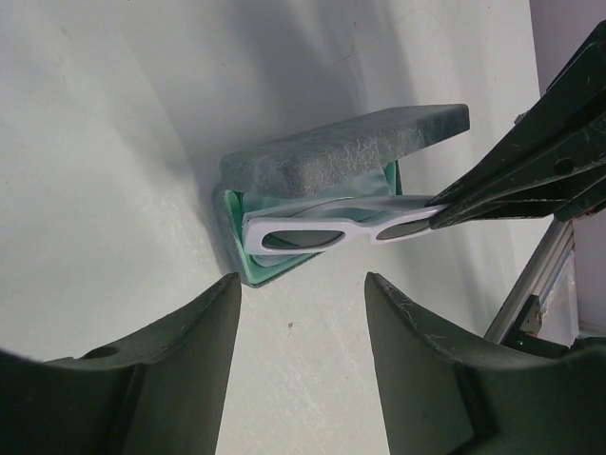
Could you check if the raised grey lid at (351,142) is closer to the camera than 30 cm?
=> yes
Depth comparison between the sunglasses at (321,230) and pixel (141,355): which is farther?
=> the sunglasses at (321,230)
What depth would a depth sensor at the camera report for pixel (46,297)? Round it.
=> 17 cm
Estimate how far the raised grey lid at (351,142) lies from pixel (513,229) in the physical scene. Round it.
=> 44 cm
Can you tell if pixel (23,234) is closer to the camera than pixel (513,229)?
=> yes
